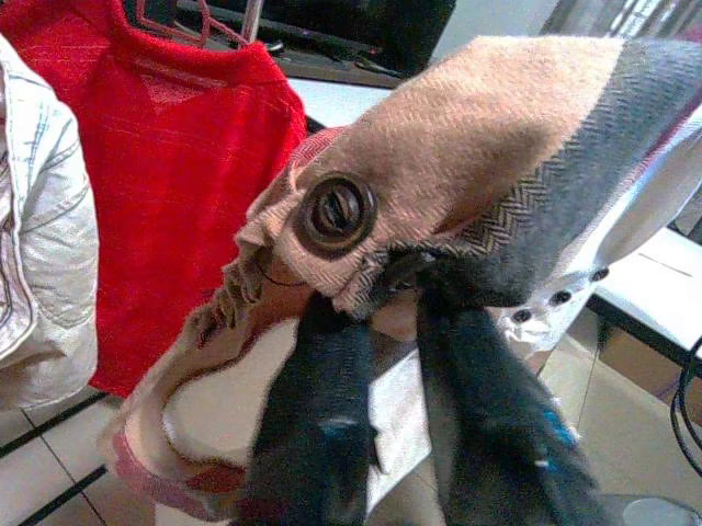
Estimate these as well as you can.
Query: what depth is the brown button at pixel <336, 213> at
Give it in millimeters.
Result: 80
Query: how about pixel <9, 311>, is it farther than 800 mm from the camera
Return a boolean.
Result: false
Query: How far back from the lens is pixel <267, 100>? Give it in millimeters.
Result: 592
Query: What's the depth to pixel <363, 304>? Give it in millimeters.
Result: 76
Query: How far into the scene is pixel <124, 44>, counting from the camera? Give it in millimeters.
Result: 507
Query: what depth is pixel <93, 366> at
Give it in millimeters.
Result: 563
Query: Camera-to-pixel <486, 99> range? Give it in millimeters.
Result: 73
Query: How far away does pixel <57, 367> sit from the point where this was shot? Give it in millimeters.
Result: 520
